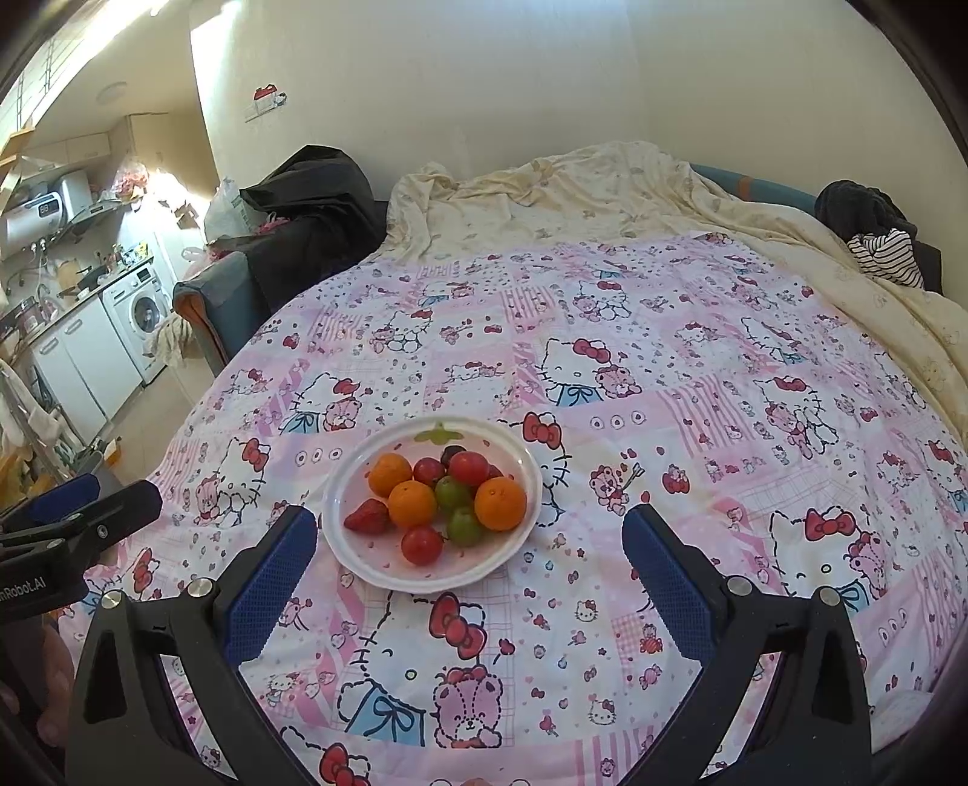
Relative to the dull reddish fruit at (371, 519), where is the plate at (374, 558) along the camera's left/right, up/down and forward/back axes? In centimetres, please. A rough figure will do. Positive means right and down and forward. +1, +3, -2
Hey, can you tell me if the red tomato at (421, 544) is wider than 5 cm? No
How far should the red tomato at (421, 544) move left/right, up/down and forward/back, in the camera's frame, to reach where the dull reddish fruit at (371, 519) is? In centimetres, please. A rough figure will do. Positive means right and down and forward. -5, -1, +2
